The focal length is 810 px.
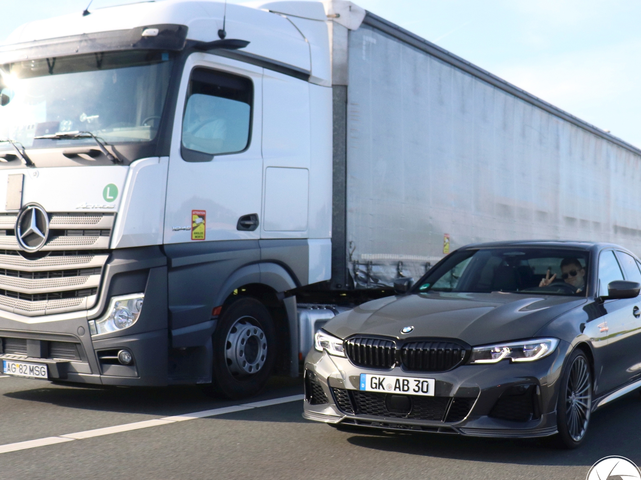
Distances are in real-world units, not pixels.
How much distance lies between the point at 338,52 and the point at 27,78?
9.99 feet

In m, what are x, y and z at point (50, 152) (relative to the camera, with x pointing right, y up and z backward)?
(-2.18, 0.71, -6.64)

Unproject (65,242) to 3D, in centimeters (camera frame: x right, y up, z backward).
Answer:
(-201, -2, -649)

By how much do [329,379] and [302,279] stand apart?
2.42m

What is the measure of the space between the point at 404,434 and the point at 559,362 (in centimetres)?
131

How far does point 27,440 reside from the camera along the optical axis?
18.2ft

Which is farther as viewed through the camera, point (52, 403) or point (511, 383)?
point (52, 403)

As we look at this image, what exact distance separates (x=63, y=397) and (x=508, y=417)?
4272mm

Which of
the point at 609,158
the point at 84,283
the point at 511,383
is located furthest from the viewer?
the point at 609,158

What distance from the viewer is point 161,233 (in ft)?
21.1

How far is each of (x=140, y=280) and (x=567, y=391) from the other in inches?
128

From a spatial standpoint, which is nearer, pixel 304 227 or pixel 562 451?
pixel 562 451

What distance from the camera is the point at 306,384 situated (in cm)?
572

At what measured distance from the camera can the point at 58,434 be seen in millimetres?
5758

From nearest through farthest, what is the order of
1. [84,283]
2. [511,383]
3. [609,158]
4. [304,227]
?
[511,383], [84,283], [304,227], [609,158]

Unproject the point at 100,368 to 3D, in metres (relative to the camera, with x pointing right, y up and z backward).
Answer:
(-1.71, -1.00, -6.42)

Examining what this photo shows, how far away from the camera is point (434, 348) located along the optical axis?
5.10 metres

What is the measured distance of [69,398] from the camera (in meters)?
7.40

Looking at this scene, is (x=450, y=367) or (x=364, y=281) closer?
(x=450, y=367)

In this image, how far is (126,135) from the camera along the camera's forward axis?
6457 millimetres

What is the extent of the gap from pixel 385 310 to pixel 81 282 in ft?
7.88

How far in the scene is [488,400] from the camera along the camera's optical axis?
4.92 metres

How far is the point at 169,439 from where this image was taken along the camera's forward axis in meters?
5.64
